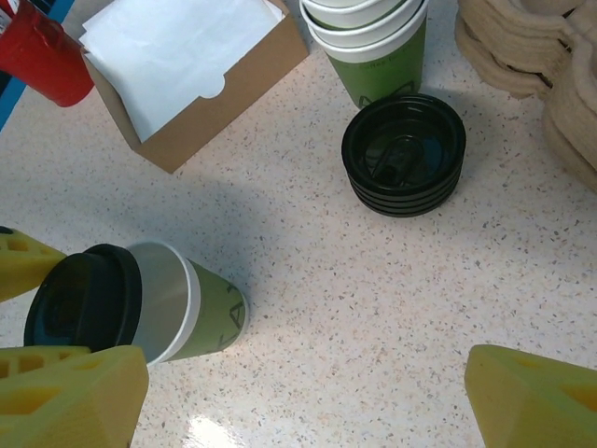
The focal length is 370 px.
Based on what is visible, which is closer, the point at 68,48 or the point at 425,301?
the point at 425,301

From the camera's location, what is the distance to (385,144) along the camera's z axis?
0.295 m

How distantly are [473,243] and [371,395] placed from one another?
0.142 metres

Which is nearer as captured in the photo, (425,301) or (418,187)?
(418,187)

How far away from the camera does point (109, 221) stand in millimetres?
432

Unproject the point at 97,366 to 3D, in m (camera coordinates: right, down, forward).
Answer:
(-0.044, 0.030, 0.078)

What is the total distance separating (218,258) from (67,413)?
302 mm

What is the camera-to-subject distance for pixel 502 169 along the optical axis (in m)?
0.295

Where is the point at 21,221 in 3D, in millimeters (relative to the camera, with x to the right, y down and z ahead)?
(-378, -8, 491)

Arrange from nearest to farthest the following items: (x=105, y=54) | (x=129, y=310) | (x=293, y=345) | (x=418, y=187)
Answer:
(x=129, y=310), (x=418, y=187), (x=293, y=345), (x=105, y=54)

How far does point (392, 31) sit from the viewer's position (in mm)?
235

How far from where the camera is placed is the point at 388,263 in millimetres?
304

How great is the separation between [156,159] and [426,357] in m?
0.325

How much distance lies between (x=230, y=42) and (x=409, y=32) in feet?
0.776

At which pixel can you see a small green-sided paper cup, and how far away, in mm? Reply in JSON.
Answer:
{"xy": [213, 316], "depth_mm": 260}

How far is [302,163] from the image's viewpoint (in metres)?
0.362

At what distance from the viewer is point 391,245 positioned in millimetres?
308

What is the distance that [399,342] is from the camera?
0.283 m
